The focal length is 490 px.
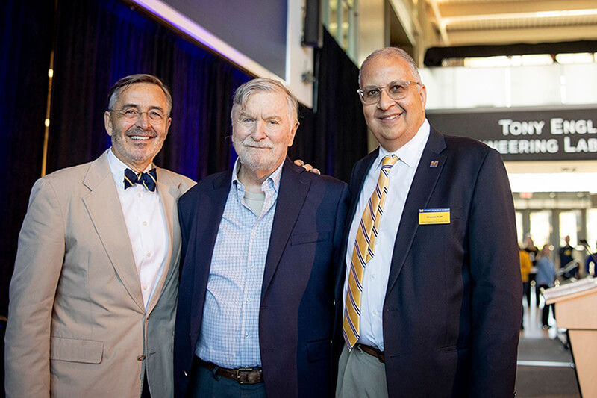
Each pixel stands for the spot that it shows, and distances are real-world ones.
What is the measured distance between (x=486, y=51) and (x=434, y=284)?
11.2 metres

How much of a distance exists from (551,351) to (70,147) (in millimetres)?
6509

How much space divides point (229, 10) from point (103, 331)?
3.79 meters

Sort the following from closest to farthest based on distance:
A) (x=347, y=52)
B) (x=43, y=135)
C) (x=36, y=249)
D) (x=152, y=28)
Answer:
(x=36, y=249)
(x=43, y=135)
(x=152, y=28)
(x=347, y=52)

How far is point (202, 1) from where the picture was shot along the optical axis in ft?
14.2

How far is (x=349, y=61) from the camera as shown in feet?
29.7

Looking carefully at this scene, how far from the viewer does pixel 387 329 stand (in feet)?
5.39

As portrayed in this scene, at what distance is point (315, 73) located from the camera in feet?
23.6

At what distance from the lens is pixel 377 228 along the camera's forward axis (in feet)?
5.85

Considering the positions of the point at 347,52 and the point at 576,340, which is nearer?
the point at 576,340

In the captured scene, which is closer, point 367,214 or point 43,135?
point 367,214

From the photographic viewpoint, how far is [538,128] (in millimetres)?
8086

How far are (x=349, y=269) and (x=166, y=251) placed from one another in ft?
2.49

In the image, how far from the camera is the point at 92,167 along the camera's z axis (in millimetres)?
1980

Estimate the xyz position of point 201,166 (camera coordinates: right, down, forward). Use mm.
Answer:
(-971, -323, 4906)

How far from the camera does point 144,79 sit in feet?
6.81

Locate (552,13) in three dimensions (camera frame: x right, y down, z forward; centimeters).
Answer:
(697, -507, 1338)

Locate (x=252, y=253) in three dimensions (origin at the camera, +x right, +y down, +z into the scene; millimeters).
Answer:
(-180, 213, 1909)

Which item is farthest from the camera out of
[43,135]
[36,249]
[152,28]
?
[152,28]

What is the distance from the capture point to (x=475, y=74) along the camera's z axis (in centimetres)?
955

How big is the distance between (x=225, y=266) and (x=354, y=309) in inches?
20.8

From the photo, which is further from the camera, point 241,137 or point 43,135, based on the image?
point 43,135

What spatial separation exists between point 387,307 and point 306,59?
5716mm
